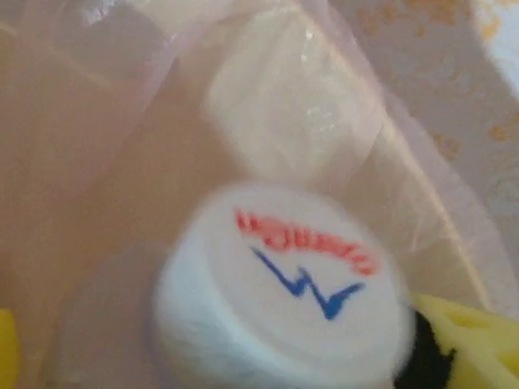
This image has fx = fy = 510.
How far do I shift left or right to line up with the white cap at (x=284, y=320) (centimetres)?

1.3 right

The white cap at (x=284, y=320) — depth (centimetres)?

7.6

